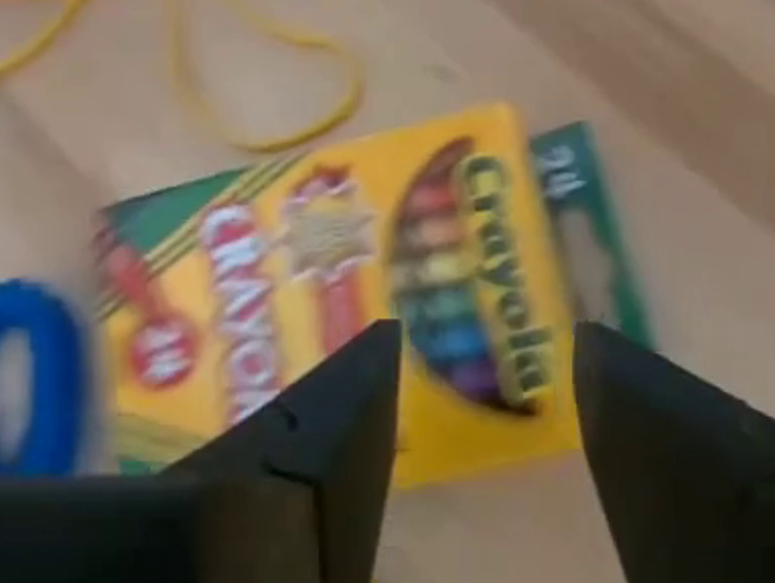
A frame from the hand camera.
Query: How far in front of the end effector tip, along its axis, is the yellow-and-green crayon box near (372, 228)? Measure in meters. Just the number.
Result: 0.027
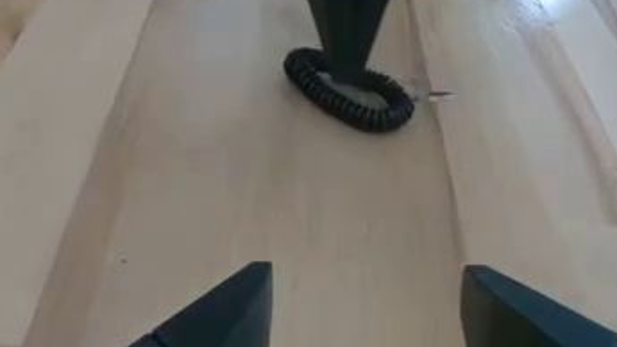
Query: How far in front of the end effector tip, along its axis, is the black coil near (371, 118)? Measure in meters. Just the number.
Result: 0.148
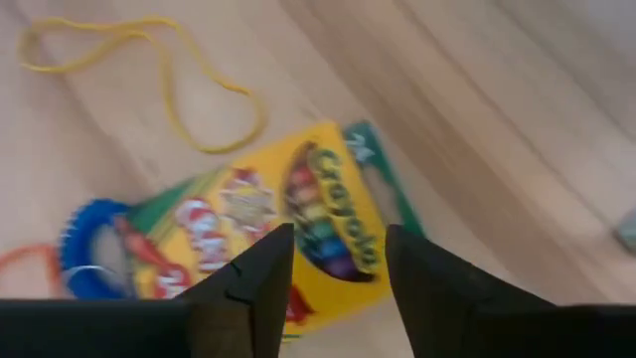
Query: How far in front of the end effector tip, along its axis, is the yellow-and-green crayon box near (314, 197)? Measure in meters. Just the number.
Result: 0.014
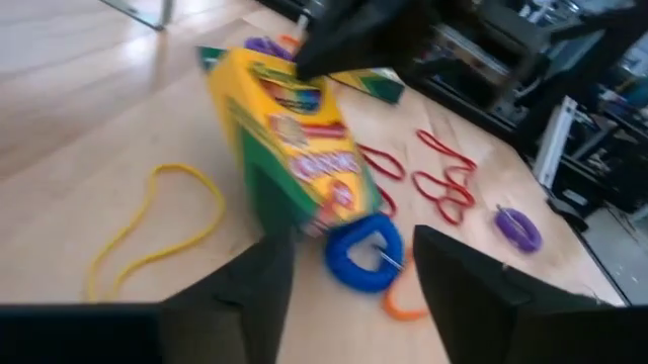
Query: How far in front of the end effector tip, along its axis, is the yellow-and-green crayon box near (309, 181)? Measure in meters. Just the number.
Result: 0.044
